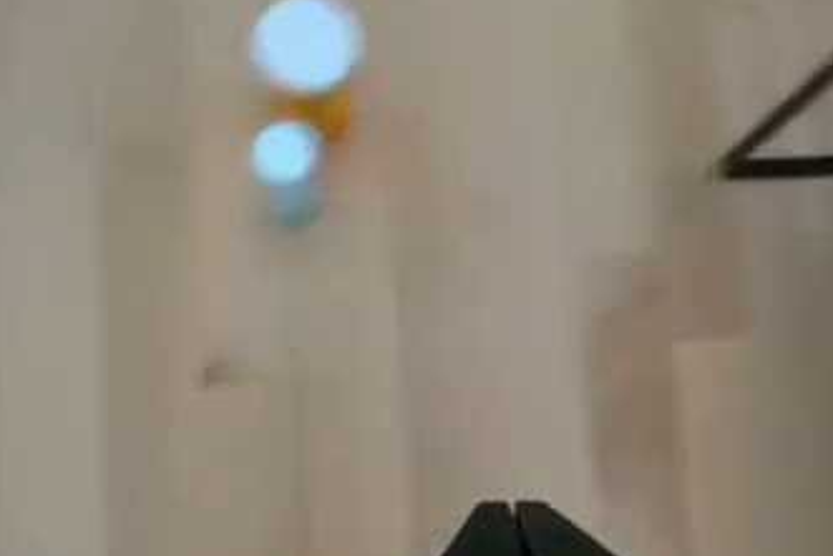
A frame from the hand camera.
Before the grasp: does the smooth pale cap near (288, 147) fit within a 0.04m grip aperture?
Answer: Yes.
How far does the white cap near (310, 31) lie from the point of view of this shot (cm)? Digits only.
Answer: 35.6
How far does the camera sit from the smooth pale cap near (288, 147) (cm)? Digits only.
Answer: 35.1
